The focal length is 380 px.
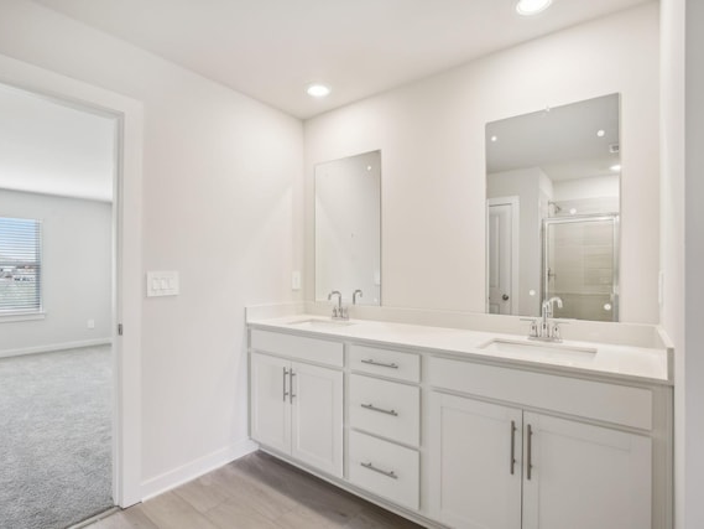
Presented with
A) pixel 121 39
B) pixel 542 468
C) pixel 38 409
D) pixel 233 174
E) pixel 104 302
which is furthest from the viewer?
pixel 104 302

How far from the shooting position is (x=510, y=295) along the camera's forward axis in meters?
2.11

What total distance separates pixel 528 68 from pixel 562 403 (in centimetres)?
167

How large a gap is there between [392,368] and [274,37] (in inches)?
71.1

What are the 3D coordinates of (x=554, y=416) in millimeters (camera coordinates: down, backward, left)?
(578, -1451, -768)

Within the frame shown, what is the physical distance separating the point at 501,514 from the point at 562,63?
212 cm

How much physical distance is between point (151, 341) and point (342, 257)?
1.38m

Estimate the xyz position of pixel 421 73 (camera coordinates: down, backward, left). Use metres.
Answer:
(-1.18, -2.34, -0.43)

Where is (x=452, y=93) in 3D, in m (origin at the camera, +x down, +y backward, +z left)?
(-1.03, -2.28, -0.60)

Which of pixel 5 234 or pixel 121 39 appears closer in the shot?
pixel 121 39

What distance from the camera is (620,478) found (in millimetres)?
1333

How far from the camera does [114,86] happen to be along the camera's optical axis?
191 centimetres

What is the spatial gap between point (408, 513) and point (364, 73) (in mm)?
2455

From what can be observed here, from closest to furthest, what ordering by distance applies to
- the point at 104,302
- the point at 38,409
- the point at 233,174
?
the point at 233,174
the point at 38,409
the point at 104,302

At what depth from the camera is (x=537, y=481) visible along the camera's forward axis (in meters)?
1.48

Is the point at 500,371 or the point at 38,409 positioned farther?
the point at 38,409

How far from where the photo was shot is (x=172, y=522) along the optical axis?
1835mm

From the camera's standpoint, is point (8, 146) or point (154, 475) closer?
point (154, 475)

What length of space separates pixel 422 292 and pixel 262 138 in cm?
157

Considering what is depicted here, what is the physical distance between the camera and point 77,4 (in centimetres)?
165

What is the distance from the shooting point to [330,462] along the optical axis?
82.6 inches

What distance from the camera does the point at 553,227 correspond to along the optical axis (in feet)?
6.55

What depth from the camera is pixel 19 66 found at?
158 centimetres
